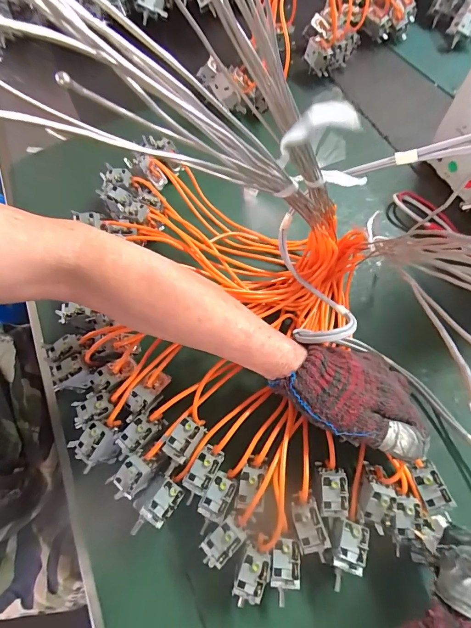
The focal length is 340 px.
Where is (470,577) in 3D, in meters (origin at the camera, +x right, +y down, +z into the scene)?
(0.161, 0.180, 0.234)

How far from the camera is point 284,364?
12.13 inches

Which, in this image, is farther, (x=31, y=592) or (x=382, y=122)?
(x=382, y=122)

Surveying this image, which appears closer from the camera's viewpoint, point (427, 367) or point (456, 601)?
point (456, 601)

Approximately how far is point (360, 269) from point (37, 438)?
469 mm

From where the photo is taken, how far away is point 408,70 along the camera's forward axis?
2.099 ft

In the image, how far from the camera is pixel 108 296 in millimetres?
283

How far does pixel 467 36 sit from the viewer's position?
0.652 metres

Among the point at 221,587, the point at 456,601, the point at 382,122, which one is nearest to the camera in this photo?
the point at 456,601

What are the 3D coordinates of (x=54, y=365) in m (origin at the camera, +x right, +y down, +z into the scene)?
(-0.194, 0.055, 0.368)

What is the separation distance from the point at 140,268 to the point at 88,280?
43 millimetres

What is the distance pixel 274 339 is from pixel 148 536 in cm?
23.9

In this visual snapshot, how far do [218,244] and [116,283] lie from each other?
19.7 centimetres

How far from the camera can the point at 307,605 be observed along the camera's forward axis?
315 mm

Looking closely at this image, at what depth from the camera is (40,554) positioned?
1.299ft

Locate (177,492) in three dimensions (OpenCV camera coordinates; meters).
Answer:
(-0.054, 0.168, 0.322)

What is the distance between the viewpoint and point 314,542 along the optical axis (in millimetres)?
297

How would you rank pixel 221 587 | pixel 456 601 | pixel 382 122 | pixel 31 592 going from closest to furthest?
pixel 456 601
pixel 221 587
pixel 31 592
pixel 382 122

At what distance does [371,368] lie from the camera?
32.4 centimetres

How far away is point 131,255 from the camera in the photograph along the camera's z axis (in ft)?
0.912

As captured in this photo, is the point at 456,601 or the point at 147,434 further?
the point at 147,434

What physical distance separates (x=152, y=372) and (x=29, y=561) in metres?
0.277

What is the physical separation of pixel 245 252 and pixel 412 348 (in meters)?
0.240
